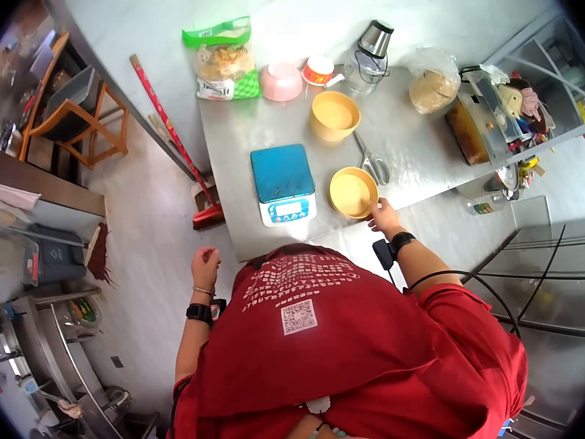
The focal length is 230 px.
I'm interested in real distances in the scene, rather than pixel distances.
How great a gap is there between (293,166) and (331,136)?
165 mm

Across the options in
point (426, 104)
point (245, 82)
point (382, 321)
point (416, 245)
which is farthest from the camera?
point (426, 104)

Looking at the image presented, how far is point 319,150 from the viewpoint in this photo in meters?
0.655

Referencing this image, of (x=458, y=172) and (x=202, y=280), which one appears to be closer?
(x=202, y=280)

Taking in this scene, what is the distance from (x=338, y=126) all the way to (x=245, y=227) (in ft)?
1.277

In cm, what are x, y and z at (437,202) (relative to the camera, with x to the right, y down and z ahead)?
(118.9, -14.8, 156.5)

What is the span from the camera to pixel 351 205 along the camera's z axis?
2.076 ft

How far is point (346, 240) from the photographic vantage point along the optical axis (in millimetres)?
1456

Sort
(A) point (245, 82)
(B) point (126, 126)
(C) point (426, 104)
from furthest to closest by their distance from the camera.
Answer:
(B) point (126, 126), (C) point (426, 104), (A) point (245, 82)

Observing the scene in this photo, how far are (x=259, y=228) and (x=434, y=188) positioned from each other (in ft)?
2.069

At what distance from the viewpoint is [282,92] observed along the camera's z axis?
645 mm

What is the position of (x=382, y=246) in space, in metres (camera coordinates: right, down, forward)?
(0.208, 0.062, 0.490)

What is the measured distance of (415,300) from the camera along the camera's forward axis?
0.220m

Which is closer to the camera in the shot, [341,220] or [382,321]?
[382,321]

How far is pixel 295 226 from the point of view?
0.600 metres

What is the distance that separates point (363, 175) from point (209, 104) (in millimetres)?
547

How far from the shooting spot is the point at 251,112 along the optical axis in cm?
66.9

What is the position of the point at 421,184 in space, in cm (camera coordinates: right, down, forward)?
(45.1, -12.4, 68.7)

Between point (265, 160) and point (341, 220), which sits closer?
point (265, 160)

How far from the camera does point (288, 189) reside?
56.8cm

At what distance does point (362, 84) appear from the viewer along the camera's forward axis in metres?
0.725

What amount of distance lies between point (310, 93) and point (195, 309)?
0.732m

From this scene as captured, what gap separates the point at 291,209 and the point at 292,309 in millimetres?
380
